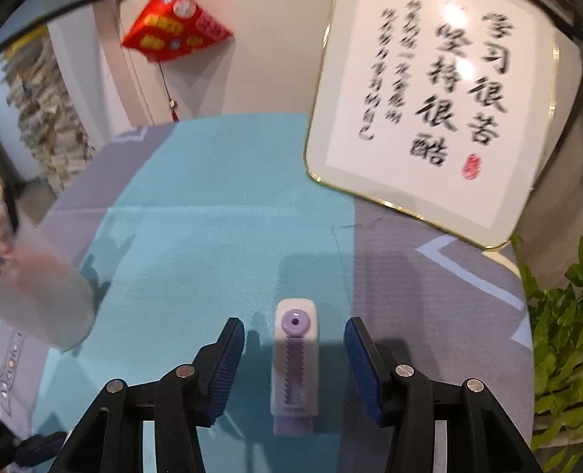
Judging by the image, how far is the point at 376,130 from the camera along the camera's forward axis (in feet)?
0.569

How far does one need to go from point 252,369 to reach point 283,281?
60 millimetres

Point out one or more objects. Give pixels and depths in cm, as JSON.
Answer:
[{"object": "framed calligraphy panel", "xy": [431, 103], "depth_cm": 14.4}]

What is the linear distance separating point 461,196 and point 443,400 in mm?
155

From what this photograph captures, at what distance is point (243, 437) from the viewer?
0.101m

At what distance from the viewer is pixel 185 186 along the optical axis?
23.0 cm

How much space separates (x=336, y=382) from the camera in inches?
4.71

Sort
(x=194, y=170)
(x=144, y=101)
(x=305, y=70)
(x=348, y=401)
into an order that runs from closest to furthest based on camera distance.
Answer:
(x=348, y=401) < (x=194, y=170) < (x=305, y=70) < (x=144, y=101)

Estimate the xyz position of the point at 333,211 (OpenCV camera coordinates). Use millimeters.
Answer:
(33, -20, 196)

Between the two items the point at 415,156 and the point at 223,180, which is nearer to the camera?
the point at 415,156

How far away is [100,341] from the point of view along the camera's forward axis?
0.136 m

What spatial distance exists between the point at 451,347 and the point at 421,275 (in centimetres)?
5.4

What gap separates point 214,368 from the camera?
76 millimetres

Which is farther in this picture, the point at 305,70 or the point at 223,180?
the point at 305,70

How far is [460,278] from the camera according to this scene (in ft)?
0.496

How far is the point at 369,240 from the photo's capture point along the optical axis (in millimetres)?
176

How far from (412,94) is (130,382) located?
0.929 feet

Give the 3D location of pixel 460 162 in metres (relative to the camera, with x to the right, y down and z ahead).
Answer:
(0.125, -0.058, 0.150)
